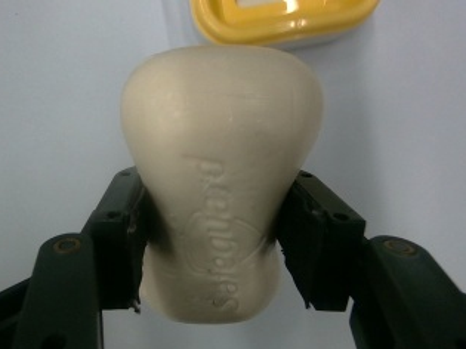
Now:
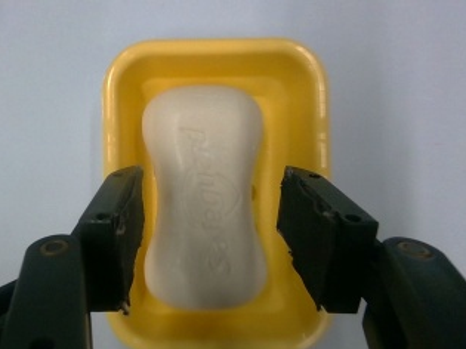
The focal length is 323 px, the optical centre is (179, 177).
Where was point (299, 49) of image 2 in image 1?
out of view
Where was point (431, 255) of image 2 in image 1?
on the gripper
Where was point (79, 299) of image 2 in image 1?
on the gripper
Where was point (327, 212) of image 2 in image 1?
on the gripper
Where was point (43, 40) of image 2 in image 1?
out of view
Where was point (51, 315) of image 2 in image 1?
on the gripper
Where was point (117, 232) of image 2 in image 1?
on the gripper
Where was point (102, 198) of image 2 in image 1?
on the gripper
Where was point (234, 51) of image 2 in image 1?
out of view
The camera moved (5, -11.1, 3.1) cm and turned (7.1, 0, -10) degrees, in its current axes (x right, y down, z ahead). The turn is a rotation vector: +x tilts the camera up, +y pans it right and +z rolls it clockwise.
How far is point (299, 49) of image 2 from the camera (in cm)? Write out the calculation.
Match in image 1: out of view, so can't triangulate
Depth ≈ 13.2 cm
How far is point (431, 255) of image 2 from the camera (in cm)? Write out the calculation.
Match in image 1: it moves with the camera, so can't triangulate
Depth ≈ 6.4 cm
